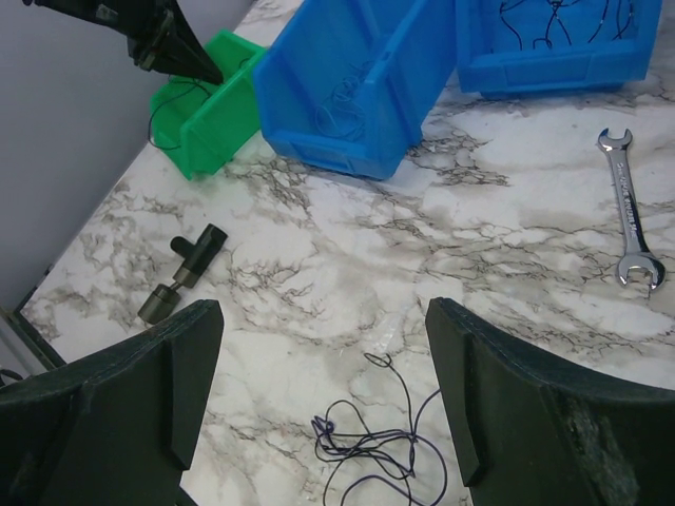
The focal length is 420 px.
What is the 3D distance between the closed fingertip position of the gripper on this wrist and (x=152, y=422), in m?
0.069

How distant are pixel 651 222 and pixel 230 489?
400 millimetres

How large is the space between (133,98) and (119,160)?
4.10 inches

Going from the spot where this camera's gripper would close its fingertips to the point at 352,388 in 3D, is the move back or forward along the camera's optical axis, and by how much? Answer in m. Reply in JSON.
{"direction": "forward", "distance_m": 0.197}

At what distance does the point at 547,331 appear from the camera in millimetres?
307

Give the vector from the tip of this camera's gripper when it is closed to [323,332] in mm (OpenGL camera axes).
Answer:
(-10, -51, -231)

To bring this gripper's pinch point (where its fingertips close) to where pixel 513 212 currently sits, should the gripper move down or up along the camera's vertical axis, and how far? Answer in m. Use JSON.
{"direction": "up", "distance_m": 0.057}

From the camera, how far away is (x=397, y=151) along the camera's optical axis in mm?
411

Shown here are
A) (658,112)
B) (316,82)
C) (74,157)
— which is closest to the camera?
(658,112)

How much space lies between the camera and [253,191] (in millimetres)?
505

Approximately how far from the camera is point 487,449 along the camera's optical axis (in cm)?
9.1

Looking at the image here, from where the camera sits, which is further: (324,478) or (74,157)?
(74,157)

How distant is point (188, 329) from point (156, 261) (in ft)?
1.458

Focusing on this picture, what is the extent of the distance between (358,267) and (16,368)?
0.478 m

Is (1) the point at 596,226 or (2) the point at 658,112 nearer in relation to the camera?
(1) the point at 596,226

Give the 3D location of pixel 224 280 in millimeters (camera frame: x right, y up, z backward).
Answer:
(-128, -28, -457)

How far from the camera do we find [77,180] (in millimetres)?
645

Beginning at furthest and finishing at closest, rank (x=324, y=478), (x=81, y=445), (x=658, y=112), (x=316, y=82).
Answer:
(x=316, y=82), (x=658, y=112), (x=324, y=478), (x=81, y=445)

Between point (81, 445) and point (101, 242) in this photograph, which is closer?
point (81, 445)

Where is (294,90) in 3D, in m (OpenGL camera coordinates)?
(-0.050, 0.182, -0.453)

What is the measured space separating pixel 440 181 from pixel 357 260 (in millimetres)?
112

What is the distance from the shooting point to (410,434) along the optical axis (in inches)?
12.28

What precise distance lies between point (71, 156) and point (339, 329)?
531mm

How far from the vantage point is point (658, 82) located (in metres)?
0.361

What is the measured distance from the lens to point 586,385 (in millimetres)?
71

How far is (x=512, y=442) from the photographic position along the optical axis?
78 millimetres

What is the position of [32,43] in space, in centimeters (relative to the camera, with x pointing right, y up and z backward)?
(-41.6, 28.6, -55.2)
